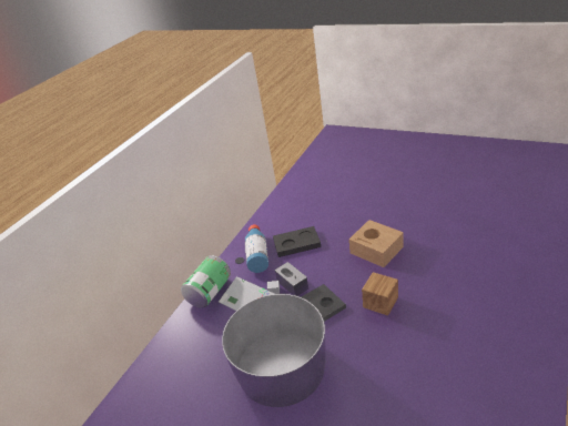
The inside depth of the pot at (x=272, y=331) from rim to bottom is 0.102m.
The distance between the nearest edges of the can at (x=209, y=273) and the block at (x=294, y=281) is 0.110m.
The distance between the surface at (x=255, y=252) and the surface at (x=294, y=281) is 0.137m.
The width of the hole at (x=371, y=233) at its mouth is 0.041m.
